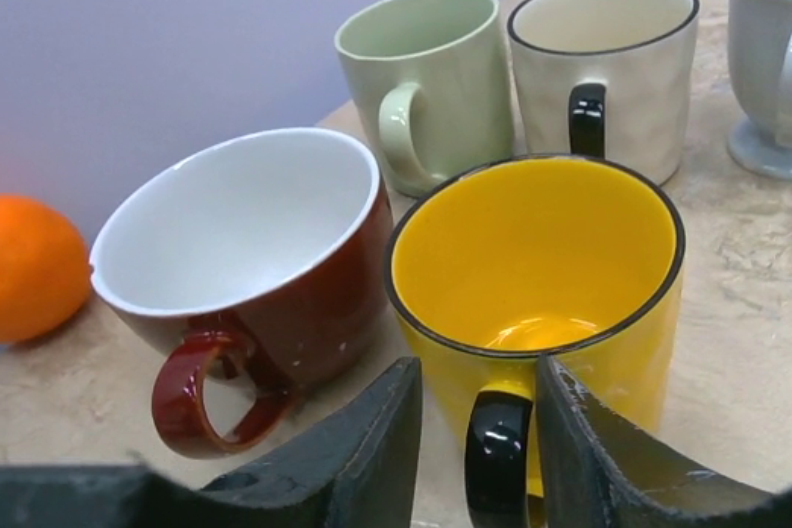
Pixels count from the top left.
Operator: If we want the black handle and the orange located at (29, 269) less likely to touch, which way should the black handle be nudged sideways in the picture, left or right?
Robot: right
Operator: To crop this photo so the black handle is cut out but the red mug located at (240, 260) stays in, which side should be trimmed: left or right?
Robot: right
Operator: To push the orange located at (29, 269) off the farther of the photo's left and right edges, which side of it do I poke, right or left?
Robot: left
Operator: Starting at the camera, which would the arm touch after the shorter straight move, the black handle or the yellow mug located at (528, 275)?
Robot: the black handle
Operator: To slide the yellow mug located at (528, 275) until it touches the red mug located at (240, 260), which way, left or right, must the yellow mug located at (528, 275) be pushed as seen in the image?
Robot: left
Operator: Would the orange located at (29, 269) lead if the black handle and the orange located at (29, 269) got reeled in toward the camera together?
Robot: no
